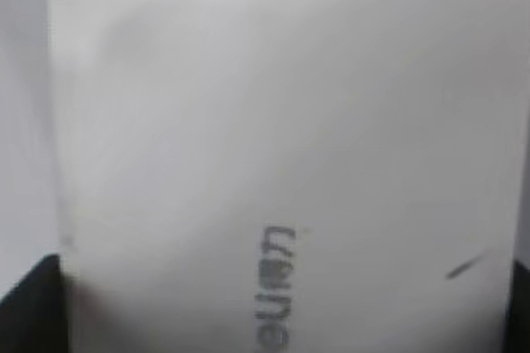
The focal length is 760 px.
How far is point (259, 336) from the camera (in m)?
0.099
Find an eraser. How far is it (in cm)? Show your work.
Location: (295, 140)
Opposite edges: (61, 170), (523, 170)
Apparent span = 523 - 61 = 462 px
True span: about 5.9 cm
Depth = focal length * true span / apparent span = 760 * 5.9 / 462 = 9.7 cm
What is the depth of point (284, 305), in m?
0.097
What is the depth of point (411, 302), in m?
0.097
